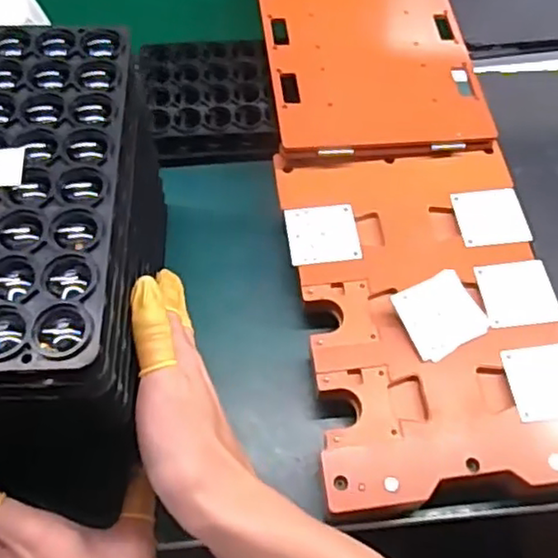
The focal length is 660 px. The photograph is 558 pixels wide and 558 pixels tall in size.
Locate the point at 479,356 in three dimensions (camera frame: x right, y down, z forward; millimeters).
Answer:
(124, 47, 410)

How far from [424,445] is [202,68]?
33.6 centimetres

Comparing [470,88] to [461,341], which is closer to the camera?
[461,341]

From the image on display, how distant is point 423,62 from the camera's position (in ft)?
1.64

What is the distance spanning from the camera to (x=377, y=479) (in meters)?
0.38

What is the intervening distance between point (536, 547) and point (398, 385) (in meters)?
0.53

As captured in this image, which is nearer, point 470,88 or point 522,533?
point 470,88

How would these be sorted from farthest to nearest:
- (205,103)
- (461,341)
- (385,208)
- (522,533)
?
(522,533) > (205,103) > (385,208) > (461,341)

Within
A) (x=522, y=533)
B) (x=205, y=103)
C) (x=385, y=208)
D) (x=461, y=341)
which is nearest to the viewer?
(x=461, y=341)

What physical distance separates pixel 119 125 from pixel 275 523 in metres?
0.21

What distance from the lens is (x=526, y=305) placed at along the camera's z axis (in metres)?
0.42

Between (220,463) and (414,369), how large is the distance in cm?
14.1

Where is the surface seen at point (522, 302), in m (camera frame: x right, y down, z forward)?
(0.157, 0.014, 0.424)

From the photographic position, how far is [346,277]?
0.43m

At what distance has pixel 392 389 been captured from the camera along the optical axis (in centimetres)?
40.0

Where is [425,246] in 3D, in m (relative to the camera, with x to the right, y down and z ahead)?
(0.100, -0.023, 0.446)

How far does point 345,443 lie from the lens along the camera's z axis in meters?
0.39

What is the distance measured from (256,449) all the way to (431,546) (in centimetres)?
48.9

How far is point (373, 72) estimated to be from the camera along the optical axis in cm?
49.4

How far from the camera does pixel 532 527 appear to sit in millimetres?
813

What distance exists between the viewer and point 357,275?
43.6cm

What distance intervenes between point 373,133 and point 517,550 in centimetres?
58.6
